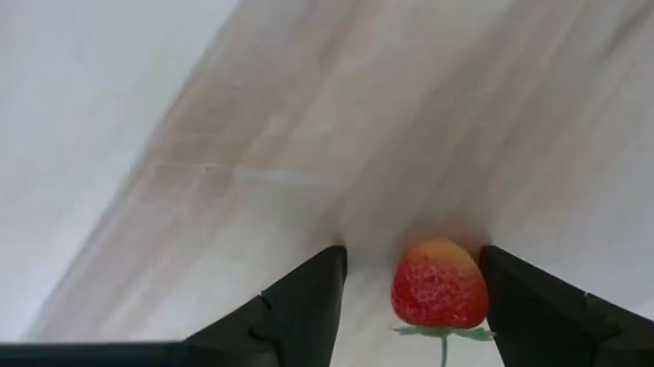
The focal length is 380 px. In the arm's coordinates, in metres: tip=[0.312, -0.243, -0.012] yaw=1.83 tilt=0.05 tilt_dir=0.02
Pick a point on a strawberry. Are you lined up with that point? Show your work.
Strawberry: at (440, 285)
Where the gripper would land: (411, 266)
Offset right in the picture ~ 0.005 m
Offset up in the picture ~ 0.005 m (measured in the arm's xy plane; from this camera angle, the point appears below the landing spot)
Picture right, in the arm's axes = (cos(yaw), sin(yaw)) = (cos(1.83), sin(1.83)) = (-0.256, 0.967)
Picture up, in the arm's axes = (-sin(yaw), cos(yaw)) = (-0.967, -0.256)
Move = offset right * picture right + offset up * picture up = 0.005 * (-0.256, 0.967) + 0.005 * (-0.967, -0.256) = (-0.006, 0.004) m
Target = tip + move = (0.312, -0.243) + (-0.006, 0.004) = (0.306, -0.239) m
Distance to move = sqrt((-0.006)**2 + 0.004**2) = 0.007 m
Lined up (within 0.02 m)? 0.007 < 0.02, so yes
